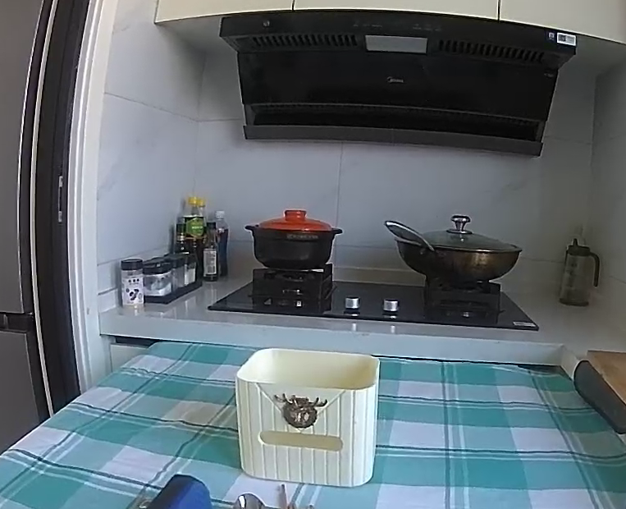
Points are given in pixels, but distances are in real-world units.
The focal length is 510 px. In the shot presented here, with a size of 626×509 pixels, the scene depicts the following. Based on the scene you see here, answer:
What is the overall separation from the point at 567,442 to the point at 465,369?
0.32 meters

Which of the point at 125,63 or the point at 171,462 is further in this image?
the point at 125,63

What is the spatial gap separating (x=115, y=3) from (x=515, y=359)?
119.4 centimetres

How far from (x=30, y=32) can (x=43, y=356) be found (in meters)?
0.77

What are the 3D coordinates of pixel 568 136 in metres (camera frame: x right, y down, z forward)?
(0.777, -0.395, 1.412)

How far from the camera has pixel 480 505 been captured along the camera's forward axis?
488 millimetres

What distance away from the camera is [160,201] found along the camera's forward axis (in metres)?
1.41

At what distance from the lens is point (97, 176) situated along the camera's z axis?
107.6 cm

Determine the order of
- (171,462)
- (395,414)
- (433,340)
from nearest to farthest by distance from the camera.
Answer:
(171,462) → (395,414) → (433,340)

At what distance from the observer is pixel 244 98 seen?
142.7 cm

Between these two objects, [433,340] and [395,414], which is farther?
[433,340]

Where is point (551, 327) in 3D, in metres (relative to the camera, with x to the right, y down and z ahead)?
(0.542, 0.159, 1.051)

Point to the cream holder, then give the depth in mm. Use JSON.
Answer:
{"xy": [308, 418], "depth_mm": 534}

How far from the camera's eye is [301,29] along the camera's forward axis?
3.839 ft

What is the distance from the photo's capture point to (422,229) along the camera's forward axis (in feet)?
5.02

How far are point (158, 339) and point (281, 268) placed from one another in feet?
1.22

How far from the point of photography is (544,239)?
4.772 feet

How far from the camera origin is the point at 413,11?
1103 mm
